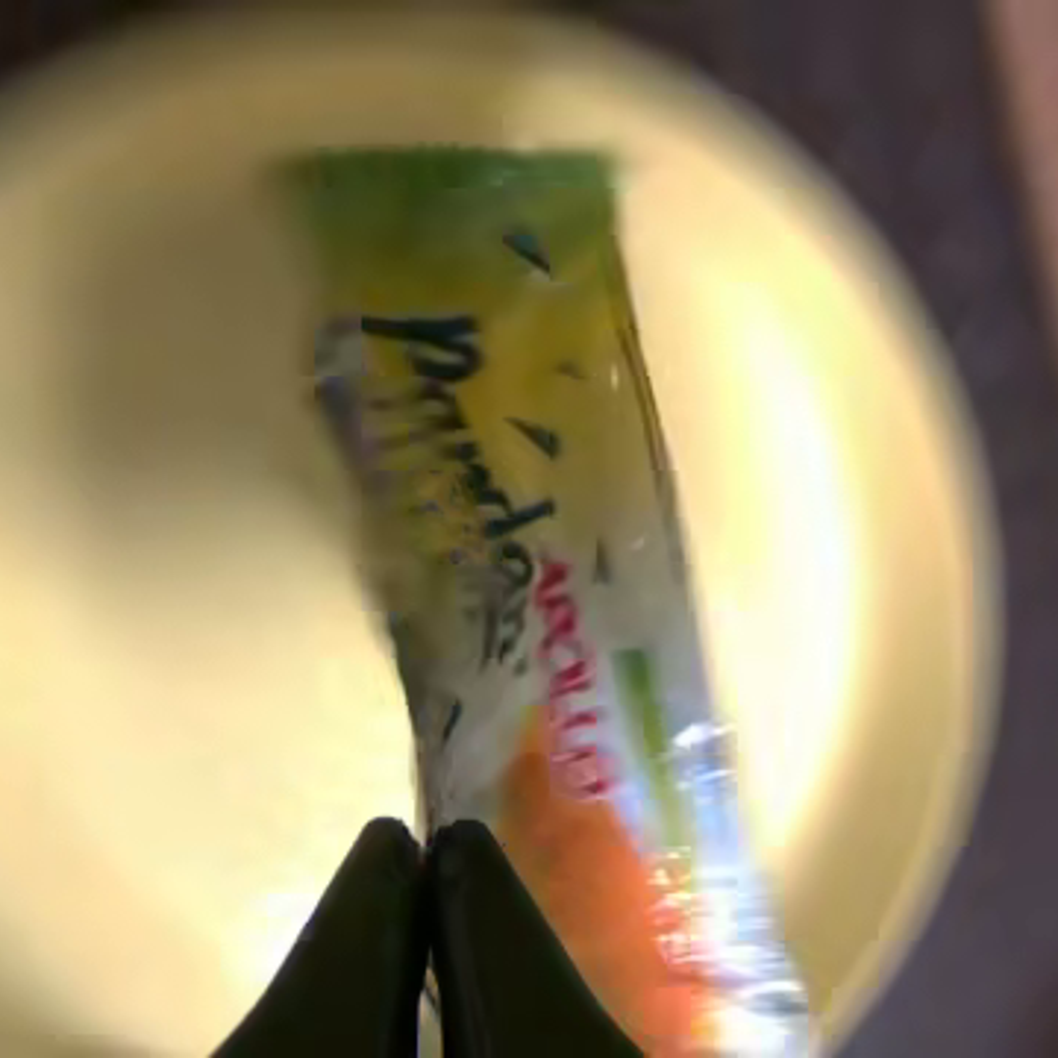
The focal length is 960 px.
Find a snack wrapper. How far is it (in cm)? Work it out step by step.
Pixel: (477, 365)
Edge pixels: (394, 642), (683, 575)
Size in the image = sqrt((683 - 394)^2 + (642 - 575)^2) = 297 px
Actual size: about 5.1 cm
Distance = focal length * actual size / size in the image = 960 * 5.1 / 297 = 16.5 cm
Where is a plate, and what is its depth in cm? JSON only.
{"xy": [60, 721], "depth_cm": 15.7}
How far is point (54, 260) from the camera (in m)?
0.143
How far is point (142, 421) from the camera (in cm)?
15.3
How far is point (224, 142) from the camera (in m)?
0.144
